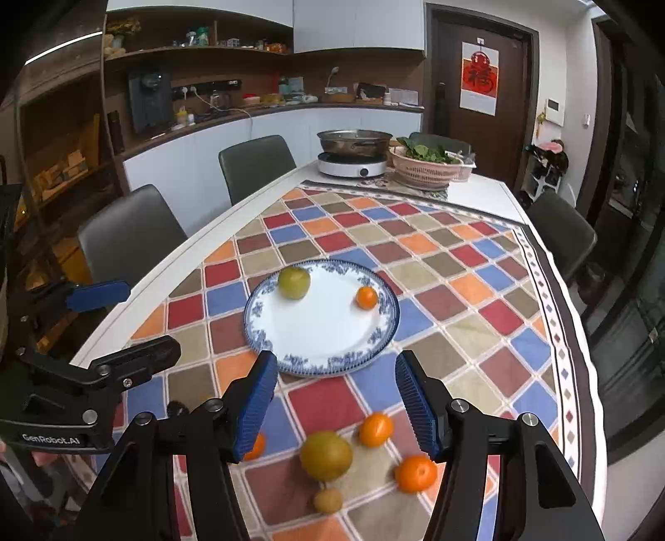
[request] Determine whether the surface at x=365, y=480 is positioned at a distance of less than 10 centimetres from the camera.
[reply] no
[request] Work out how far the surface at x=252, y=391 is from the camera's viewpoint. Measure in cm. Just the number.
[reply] 8.8
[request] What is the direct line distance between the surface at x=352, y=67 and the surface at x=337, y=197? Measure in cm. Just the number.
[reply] 181.1
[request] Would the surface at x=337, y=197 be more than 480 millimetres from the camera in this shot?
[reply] yes
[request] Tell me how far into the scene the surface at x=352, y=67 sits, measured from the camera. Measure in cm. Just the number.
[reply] 155.5
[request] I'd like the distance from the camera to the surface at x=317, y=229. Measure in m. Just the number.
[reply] 0.547
